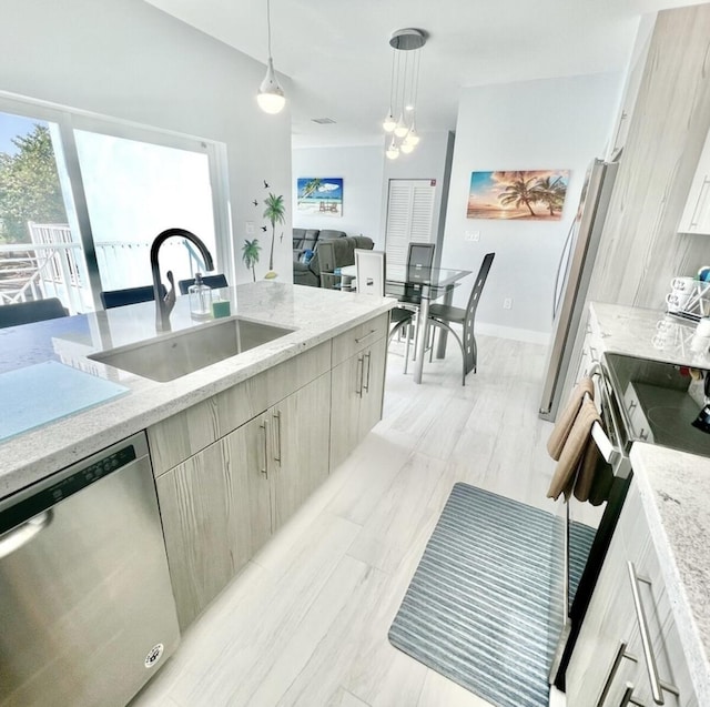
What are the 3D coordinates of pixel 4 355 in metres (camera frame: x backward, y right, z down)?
(-1.11, -1.06, 0.01)

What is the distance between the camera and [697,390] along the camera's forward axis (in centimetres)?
128

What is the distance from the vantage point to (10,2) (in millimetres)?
2076

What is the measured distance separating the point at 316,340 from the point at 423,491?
1.08m

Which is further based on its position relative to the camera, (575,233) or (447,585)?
(575,233)

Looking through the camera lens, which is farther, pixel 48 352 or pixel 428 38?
pixel 428 38

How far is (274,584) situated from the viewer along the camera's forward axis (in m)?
1.44

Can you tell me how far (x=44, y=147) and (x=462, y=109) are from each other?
384cm

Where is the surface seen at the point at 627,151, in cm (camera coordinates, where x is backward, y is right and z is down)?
(-212, 157, -116)

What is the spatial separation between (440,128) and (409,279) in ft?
12.6

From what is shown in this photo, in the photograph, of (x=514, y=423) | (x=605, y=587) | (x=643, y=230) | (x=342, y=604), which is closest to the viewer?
(x=605, y=587)

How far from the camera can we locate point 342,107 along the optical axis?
4.90 metres

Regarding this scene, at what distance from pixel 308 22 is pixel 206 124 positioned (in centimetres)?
124

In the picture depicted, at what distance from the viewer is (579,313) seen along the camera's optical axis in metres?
2.47

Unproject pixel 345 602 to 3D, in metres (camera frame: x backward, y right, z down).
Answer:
(-1.38, -0.04, 0.94)

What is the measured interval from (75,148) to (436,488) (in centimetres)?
336

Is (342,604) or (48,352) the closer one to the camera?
(48,352)

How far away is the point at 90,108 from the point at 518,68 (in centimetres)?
360

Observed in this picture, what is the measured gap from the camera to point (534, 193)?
12.9ft

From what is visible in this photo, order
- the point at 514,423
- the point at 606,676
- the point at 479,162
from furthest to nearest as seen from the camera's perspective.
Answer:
the point at 479,162
the point at 514,423
the point at 606,676

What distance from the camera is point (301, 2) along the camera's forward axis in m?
2.51

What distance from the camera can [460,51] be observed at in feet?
10.2

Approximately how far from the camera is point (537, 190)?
3.90 metres
